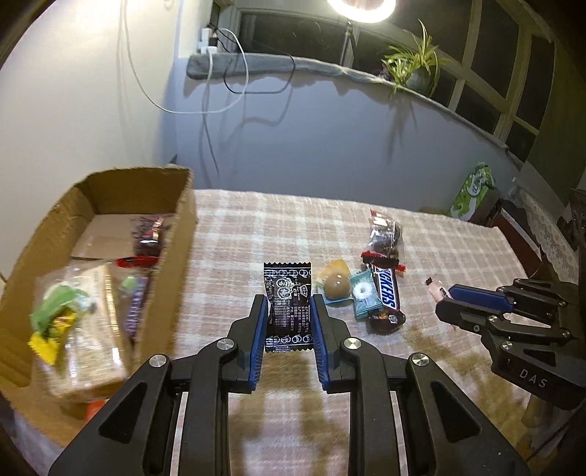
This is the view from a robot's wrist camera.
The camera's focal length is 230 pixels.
| the green tissue box at pixel 473,194-the potted plant at pixel 418,70 closer to camera | The potted plant |
| the brown jelly cup at pixel 337,286-the black snack packet at pixel 288,308 closer to camera | The black snack packet |
| the pink checked cloth at pixel 275,227-the teal candy packet at pixel 364,295 closer to camera | The teal candy packet |
| the cardboard box at pixel 180,234-the surface at 183,78 closer to camera | The cardboard box at pixel 180,234 |
| the surface at 308,324-the surface at 445,253 closer to camera | The surface at 308,324 |
